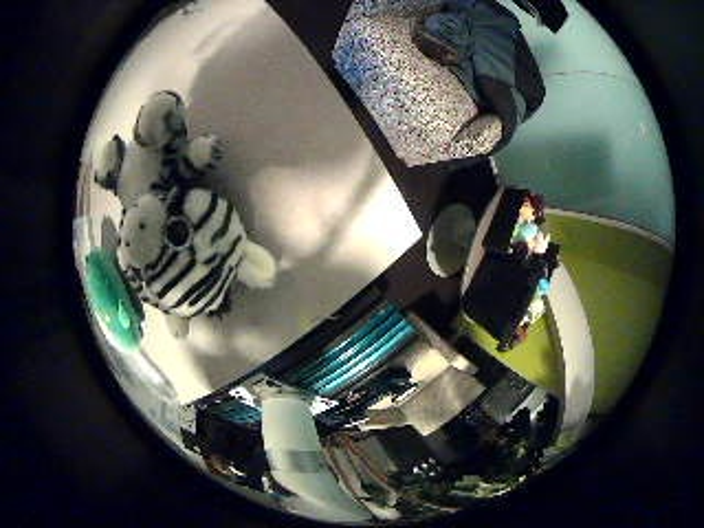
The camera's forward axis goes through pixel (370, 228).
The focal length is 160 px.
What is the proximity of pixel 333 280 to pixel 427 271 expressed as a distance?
1261 mm

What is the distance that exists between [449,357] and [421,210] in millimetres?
986

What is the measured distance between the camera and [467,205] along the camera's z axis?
1330mm

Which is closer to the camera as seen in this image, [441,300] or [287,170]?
[287,170]

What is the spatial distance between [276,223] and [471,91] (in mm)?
966

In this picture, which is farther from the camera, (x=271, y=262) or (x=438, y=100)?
(x=438, y=100)

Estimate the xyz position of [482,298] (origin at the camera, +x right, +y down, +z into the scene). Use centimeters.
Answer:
(48.6, 32.7, 61.1)

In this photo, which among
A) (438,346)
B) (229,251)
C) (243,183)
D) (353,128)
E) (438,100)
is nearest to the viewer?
(229,251)

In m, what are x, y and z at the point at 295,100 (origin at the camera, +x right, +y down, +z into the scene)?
(-0.067, -0.108, 0.113)

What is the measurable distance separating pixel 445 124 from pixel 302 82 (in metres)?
0.634

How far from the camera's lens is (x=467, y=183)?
51.21 inches

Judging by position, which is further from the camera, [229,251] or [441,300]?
[441,300]

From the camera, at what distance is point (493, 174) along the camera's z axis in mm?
1474

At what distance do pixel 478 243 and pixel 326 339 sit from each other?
0.770m

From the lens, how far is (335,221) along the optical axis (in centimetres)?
14.6

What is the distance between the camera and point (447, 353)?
78.4 cm

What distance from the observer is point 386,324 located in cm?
24.4

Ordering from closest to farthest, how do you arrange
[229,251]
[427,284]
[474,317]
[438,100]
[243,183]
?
1. [229,251]
2. [243,183]
3. [438,100]
4. [474,317]
5. [427,284]

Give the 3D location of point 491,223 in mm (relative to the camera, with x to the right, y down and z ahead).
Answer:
(584, -7, 708)

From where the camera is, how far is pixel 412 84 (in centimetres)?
48.0

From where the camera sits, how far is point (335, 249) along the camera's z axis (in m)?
0.150

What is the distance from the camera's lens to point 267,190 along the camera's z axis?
119 millimetres

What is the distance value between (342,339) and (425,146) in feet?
2.445
